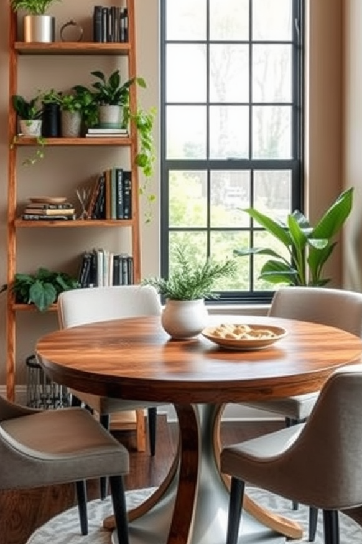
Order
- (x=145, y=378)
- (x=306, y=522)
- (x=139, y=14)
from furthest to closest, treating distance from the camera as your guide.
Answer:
(x=139, y=14) > (x=306, y=522) > (x=145, y=378)

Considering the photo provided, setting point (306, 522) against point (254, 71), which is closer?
point (306, 522)

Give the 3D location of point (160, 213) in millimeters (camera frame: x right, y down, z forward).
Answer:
(-111, -322, 4509)

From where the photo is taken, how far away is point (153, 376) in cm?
232

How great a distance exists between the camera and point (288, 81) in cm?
450

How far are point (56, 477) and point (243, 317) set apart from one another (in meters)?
1.11

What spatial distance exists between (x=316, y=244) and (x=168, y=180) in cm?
107

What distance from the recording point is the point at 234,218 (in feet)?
15.0

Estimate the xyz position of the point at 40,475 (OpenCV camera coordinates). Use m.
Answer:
(-0.41, 0.58, 2.43)

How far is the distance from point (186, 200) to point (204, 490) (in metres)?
2.02

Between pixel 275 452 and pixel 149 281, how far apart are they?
770mm

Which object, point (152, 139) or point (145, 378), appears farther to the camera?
point (152, 139)

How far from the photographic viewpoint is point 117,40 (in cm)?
413

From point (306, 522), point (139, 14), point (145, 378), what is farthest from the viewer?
point (139, 14)

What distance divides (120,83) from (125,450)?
7.47ft

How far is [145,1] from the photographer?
4234mm

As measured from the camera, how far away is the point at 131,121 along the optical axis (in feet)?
13.5

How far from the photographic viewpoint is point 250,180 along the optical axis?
4.54 m

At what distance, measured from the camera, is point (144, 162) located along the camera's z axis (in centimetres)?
411

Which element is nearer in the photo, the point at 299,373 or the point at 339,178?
the point at 299,373

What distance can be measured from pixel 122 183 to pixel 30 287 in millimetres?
693

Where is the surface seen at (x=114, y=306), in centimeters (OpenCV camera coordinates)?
(-29, 15, 356)

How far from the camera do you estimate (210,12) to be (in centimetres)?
445
